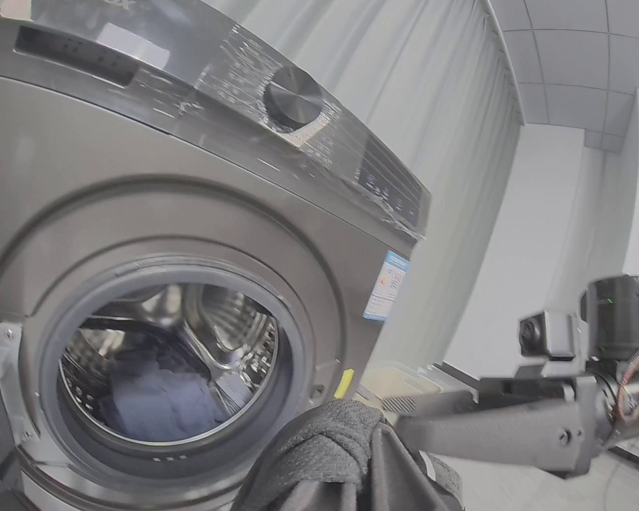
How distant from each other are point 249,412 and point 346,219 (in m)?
0.346

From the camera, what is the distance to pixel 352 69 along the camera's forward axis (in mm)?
878

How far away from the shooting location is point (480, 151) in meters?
1.643

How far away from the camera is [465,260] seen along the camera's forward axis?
74.19 inches

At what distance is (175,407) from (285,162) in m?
0.430

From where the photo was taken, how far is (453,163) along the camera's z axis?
1435 millimetres

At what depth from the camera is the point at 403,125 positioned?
3.600ft

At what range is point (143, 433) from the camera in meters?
0.318

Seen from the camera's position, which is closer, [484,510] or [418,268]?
[484,510]

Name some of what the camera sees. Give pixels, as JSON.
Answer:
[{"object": "cloth", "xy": [319, 433]}]

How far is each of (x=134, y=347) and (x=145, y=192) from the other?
46.4 centimetres

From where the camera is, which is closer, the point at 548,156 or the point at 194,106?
the point at 194,106

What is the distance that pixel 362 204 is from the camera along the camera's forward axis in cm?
31.8

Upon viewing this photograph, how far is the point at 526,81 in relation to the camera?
5.579 feet

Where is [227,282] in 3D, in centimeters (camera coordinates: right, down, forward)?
(-9.2, 2.5, 24.8)

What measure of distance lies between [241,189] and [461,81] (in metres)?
1.779

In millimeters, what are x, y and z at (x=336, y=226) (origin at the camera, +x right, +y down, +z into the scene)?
(20, -35, 307)

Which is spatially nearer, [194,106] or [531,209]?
[194,106]
